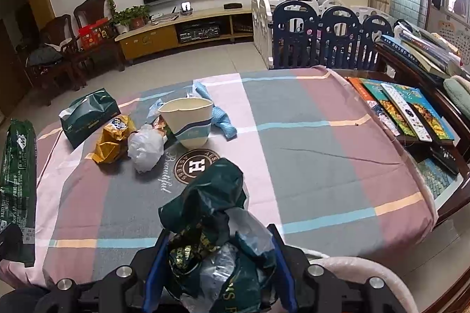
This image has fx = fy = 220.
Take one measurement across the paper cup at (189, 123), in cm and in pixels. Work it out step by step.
True span ~ 9.3 cm
Endpoints: (184, 97), (194, 147)
Span in the image = sqrt((194 - 184)**2 + (147 - 97)**2) = 51 px
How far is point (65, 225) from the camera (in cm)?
32.1
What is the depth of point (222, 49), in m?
2.01
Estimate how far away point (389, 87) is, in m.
0.40
